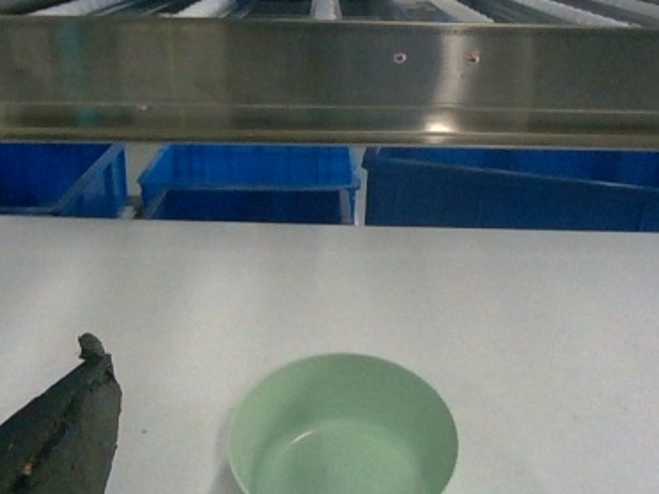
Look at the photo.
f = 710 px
[INFO] the green bowl at (344, 452) distance from lens: 41.4 cm
[INFO] measured distance the green bowl at (344, 452) to pixel (2, 192): 150.1 cm
[INFO] pixel (431, 305) observed depth: 53.5 cm
